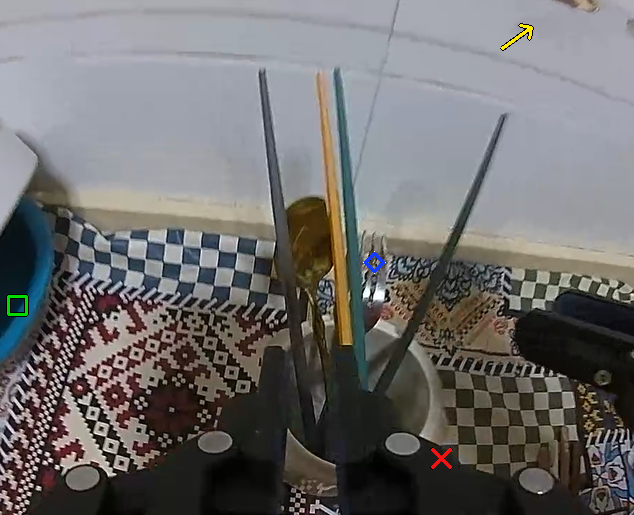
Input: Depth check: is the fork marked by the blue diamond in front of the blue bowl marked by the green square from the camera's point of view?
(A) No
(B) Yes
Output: (A)
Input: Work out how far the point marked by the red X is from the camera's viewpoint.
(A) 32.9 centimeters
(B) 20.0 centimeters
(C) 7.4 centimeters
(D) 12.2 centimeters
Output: (C)
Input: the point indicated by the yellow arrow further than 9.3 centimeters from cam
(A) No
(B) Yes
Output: (B)
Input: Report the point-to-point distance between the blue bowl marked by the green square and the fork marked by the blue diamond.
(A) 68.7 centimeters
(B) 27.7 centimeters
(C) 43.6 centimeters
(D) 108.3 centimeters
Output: (B)
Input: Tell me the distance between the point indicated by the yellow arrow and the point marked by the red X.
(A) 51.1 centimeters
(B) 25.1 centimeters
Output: (B)
